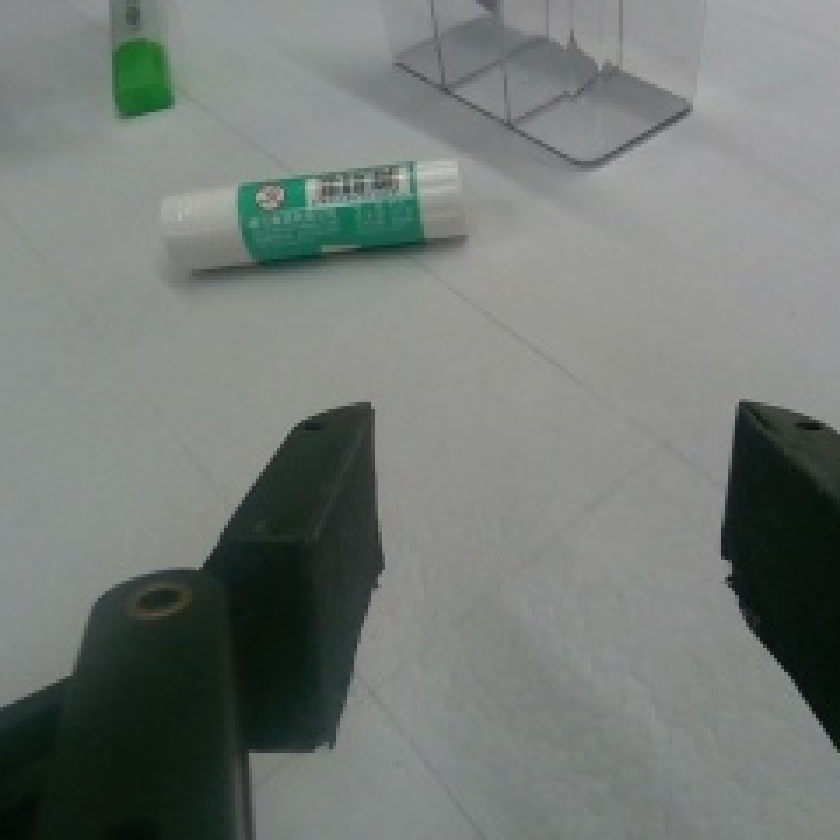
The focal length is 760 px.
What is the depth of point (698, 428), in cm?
19.6
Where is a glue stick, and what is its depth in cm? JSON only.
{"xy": [271, 218], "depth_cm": 23.7}
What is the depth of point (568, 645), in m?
0.16
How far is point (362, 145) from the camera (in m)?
0.30
